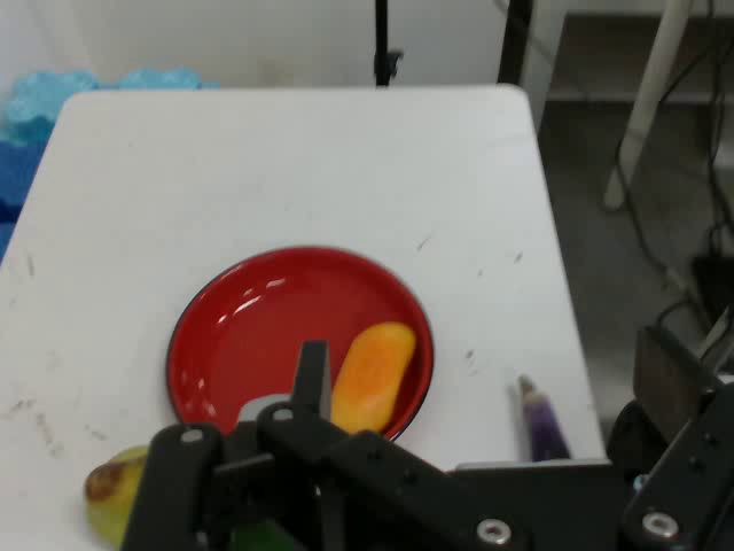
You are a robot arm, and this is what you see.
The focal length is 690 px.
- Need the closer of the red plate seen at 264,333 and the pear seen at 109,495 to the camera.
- the pear
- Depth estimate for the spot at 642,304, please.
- 1.603 metres
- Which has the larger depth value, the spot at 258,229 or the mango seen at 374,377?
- the spot at 258,229
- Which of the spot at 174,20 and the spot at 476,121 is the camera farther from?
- the spot at 174,20
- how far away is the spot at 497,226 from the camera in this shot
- 0.757 metres
